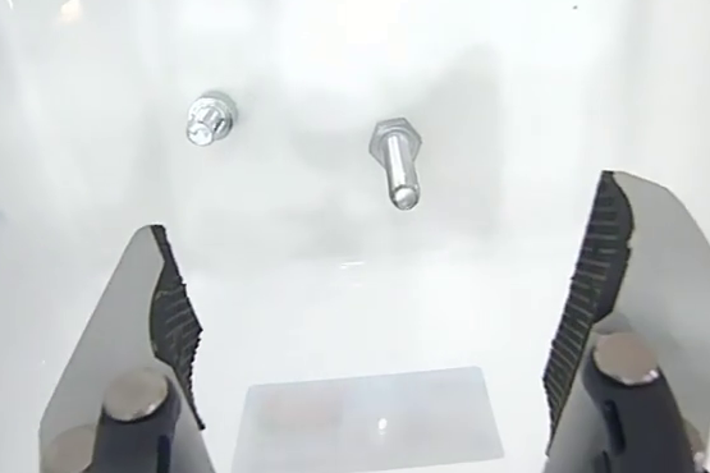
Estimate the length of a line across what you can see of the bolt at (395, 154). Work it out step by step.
True size ~ 2.7 cm
Opposite edges: (395, 118), (395, 207)
Apparent size = 207 - 118 = 89 px
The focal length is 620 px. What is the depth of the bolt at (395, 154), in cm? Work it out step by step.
Distance from the camera = focal length * true size / apparent size = 620 * 2.7 / 89 = 18.8 cm
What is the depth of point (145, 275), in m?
0.110
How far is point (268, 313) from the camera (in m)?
0.211
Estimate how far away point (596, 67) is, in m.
0.181
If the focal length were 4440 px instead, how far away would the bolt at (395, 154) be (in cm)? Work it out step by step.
Distance from the camera = focal length * true size / apparent size = 4440 * 2.7 / 89 = 134.7 cm
